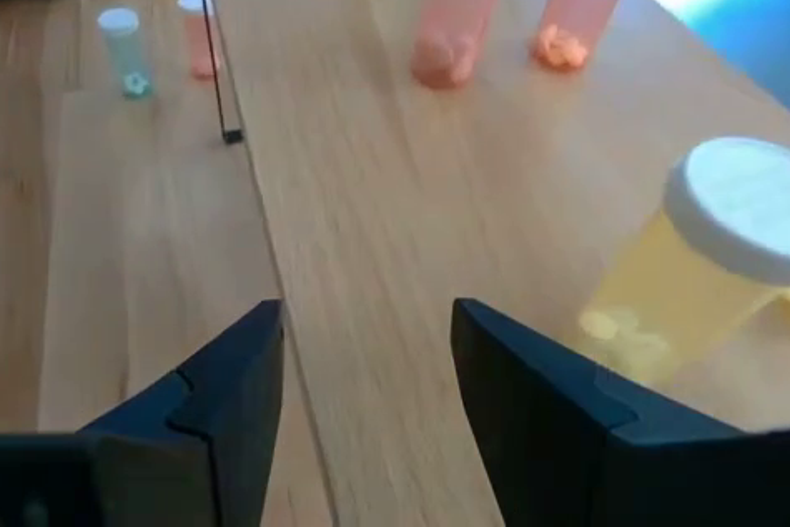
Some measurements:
<question>distance gripper fingertips→the yellow bottle at column 714, row 270, in meters?</question>
<answer>0.059 meters</answer>
